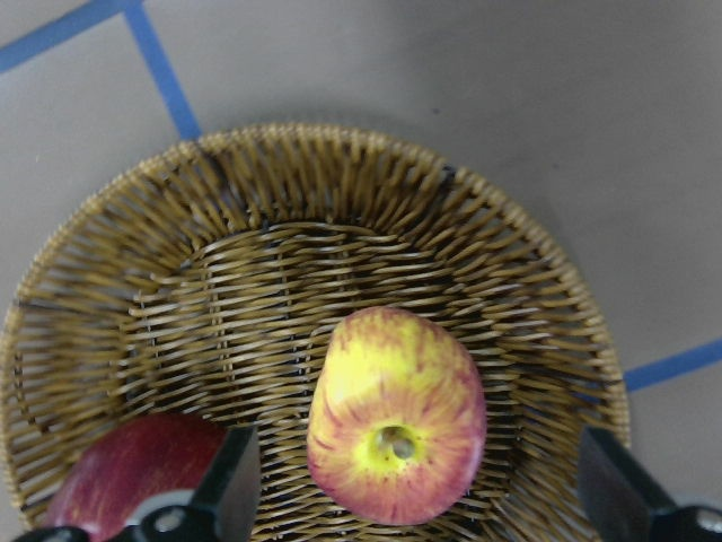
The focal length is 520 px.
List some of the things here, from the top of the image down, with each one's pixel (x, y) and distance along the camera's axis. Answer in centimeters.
brown wicker basket: [212, 277], 23.0 cm
red yellow apple: [396, 435], 17.2 cm
dark red apple: [143, 457], 18.5 cm

